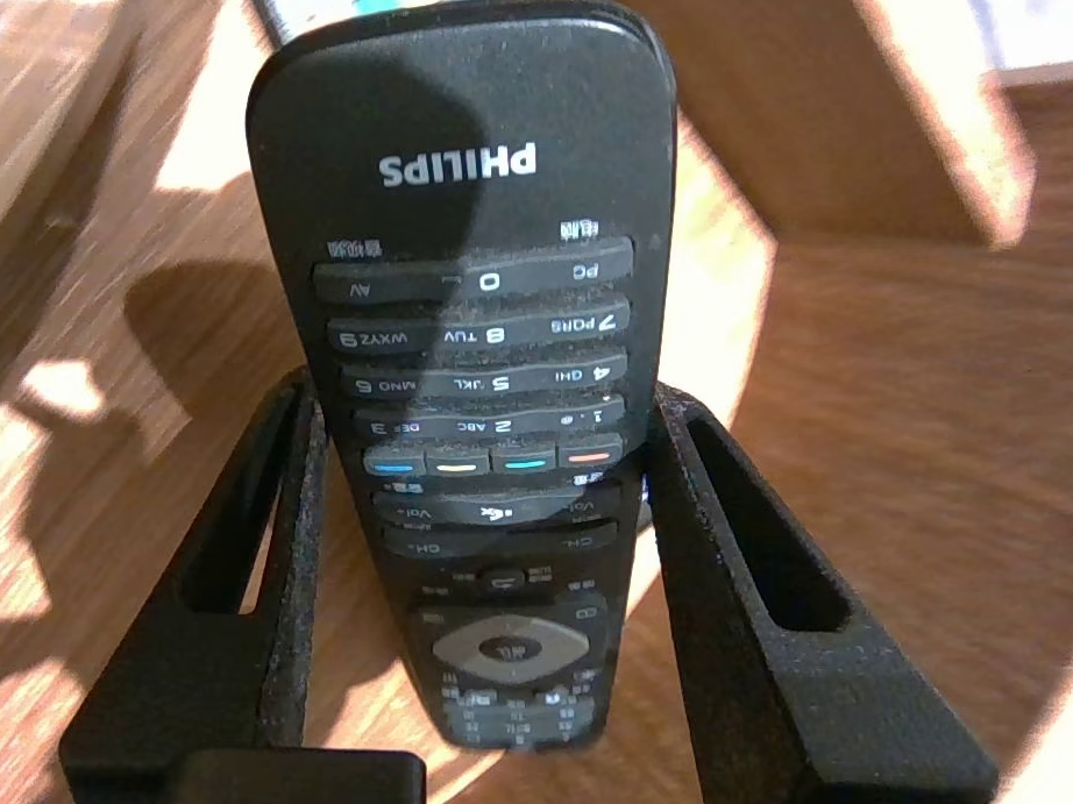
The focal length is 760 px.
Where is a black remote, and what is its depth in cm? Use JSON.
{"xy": [471, 223], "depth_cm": 7.8}
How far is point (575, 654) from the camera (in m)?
0.13
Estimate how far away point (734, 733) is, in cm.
7.2
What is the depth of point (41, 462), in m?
0.16
